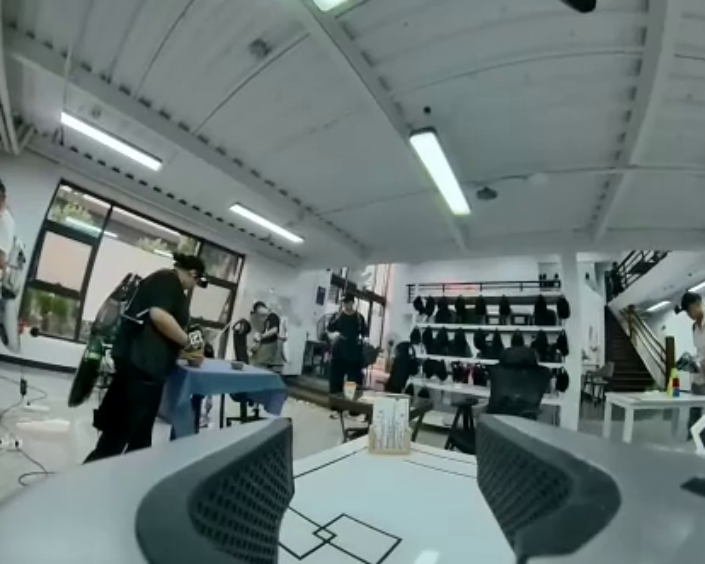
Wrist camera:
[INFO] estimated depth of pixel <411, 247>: 450.5 cm
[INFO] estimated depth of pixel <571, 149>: 170.1 cm
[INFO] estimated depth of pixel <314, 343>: 609.4 cm
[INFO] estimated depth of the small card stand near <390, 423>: 57.3 cm
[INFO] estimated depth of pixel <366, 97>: 157.9 cm
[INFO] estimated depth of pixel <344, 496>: 34.5 cm
